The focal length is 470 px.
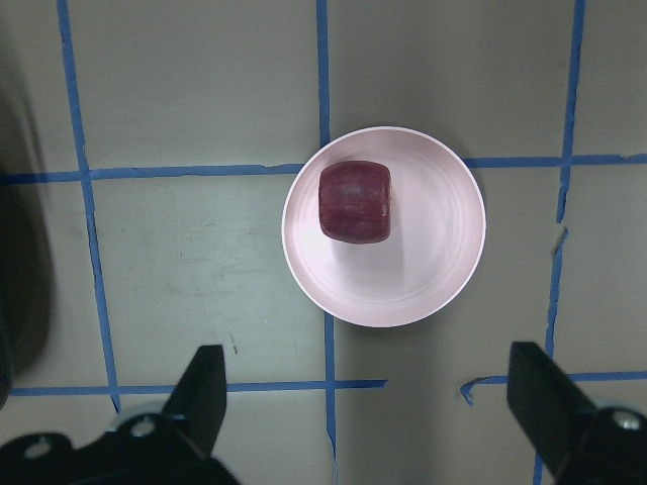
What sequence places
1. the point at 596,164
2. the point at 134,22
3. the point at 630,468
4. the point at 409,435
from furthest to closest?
the point at 409,435, the point at 596,164, the point at 134,22, the point at 630,468

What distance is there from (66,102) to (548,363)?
0.481 m

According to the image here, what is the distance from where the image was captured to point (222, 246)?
0.486 meters

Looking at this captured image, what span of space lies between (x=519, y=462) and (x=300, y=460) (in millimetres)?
252

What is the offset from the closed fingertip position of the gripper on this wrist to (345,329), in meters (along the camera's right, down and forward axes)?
(0.003, 0.057, 0.349)

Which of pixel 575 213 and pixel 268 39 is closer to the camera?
pixel 268 39

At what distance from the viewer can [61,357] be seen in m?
0.511

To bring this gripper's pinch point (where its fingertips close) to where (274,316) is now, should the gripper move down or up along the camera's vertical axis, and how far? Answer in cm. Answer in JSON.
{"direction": "down", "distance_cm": 4.2}

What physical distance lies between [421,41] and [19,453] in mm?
445

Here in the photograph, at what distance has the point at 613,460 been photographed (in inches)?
3.34

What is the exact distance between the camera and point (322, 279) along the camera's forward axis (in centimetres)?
48.4

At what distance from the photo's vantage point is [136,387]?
52.0 centimetres

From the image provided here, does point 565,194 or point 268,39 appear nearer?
point 268,39

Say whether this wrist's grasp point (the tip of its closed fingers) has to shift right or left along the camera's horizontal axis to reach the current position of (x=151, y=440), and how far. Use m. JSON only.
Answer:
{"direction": "left", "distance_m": 0.048}

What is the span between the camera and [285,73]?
0.450 meters

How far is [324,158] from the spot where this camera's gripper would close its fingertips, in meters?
0.309

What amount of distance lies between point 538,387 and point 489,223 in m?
0.380

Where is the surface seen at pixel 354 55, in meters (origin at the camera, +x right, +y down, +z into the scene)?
(0.021, -0.175, 0.447)

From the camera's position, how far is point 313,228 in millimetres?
474

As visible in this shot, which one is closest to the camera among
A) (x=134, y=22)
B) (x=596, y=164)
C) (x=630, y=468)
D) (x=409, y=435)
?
(x=630, y=468)

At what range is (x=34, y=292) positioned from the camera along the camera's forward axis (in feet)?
1.621

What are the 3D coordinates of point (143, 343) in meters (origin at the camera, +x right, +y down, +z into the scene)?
(-0.203, 0.110, 0.509)

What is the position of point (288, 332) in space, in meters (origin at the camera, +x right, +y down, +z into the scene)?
(-0.046, 0.099, 0.508)

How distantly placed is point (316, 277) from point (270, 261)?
52mm

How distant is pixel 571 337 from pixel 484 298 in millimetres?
108

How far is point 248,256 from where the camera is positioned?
488mm
